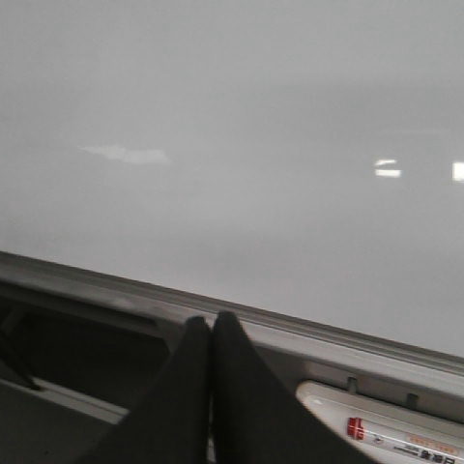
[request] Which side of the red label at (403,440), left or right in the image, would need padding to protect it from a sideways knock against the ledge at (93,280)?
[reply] left
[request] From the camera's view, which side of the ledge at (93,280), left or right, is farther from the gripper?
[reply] left
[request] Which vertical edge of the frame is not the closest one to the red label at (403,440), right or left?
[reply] left
